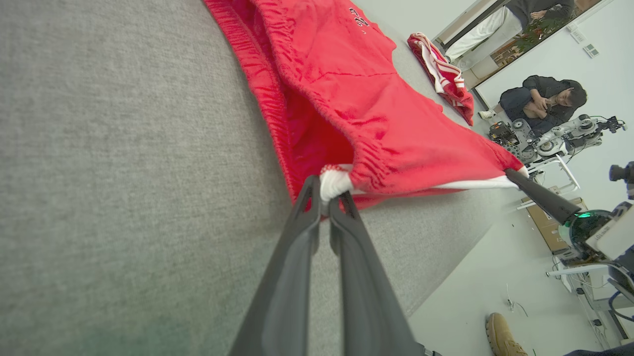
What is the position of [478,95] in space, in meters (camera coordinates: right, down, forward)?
(2.365, -1.104, 3.494)

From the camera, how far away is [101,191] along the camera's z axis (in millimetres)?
86

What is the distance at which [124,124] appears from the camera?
9.8 centimetres

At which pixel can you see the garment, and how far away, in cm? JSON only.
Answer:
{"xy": [347, 99], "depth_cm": 18.0}

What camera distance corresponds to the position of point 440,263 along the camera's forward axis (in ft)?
0.761

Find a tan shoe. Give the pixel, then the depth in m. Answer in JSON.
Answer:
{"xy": [504, 336], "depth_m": 0.988}

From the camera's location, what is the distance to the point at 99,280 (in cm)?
7.8

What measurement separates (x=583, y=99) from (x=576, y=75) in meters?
0.554

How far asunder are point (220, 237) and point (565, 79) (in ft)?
13.863

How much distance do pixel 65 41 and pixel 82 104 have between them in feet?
0.105

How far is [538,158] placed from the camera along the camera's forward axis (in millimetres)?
2367

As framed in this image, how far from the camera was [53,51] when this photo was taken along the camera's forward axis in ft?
0.297

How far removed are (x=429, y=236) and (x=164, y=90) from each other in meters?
0.240

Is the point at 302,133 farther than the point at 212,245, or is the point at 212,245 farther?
the point at 302,133

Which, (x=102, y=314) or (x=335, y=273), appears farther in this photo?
(x=335, y=273)

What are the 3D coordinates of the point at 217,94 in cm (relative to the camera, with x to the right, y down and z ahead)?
(-5.5, -4.2, 13.2)

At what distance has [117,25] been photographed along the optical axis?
0.112m

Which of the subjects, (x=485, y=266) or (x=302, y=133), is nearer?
(x=302, y=133)

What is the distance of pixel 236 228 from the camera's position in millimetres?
113
